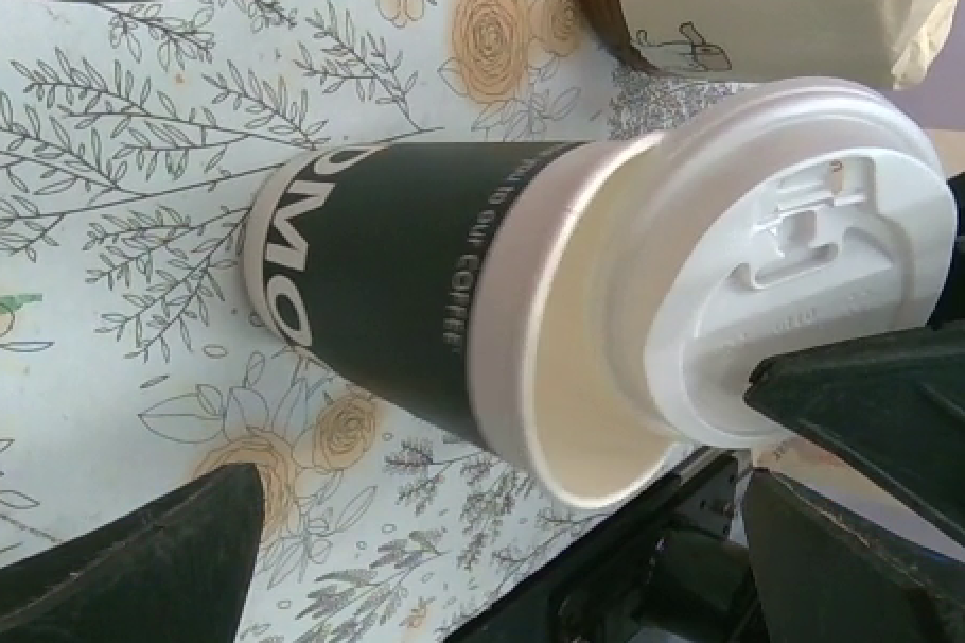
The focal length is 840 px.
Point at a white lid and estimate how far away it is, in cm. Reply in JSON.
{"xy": [794, 221], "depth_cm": 16.5}
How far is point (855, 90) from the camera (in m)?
0.165
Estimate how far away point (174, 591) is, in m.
0.112
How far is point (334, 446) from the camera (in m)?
0.274
